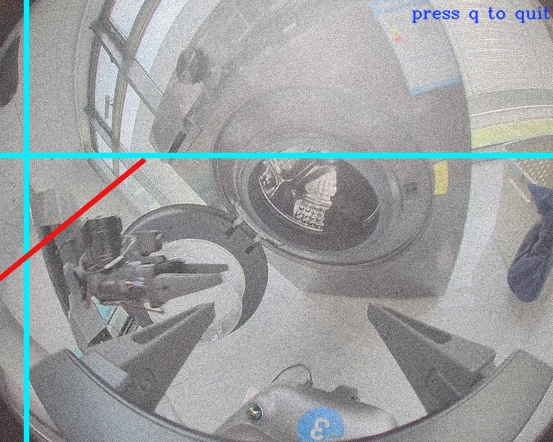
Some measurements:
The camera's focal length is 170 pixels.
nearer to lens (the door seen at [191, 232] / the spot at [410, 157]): the spot at [410, 157]
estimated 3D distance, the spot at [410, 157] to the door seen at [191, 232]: 45.2cm
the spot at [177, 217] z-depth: 35.7cm
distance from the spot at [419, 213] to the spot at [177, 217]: 49.3cm
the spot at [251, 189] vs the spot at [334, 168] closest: the spot at [251, 189]
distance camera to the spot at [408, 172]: 18.6cm
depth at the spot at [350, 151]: 20.6cm
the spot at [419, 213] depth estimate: 21.8cm
